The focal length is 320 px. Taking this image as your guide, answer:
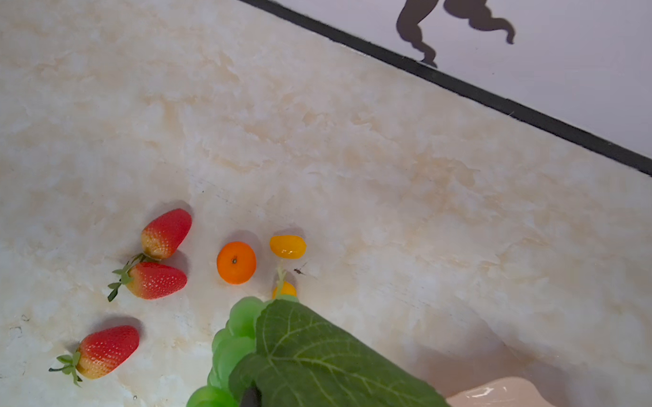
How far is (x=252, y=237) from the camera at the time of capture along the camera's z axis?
35.8 cm

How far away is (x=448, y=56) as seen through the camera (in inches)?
19.21

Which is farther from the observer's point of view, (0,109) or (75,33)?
(75,33)

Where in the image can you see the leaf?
[337, 403]

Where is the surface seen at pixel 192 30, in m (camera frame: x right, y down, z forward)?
(-0.186, -0.223, 0.430)

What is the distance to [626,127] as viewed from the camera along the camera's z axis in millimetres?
497

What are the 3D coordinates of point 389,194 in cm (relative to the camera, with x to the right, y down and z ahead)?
(7.2, -0.9, 41.3)

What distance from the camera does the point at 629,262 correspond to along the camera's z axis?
0.451 metres

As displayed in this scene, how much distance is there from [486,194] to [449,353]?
0.186 meters

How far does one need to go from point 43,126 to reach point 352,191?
0.390 m

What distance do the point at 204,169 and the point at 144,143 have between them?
81 millimetres

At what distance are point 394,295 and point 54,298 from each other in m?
0.372

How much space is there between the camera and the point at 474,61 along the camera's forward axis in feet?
1.592

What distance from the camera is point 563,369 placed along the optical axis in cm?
39.0

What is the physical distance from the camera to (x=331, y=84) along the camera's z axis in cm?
44.7

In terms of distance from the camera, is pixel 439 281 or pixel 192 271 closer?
pixel 192 271

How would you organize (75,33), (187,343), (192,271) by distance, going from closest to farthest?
1. (187,343)
2. (192,271)
3. (75,33)

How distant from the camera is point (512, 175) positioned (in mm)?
458
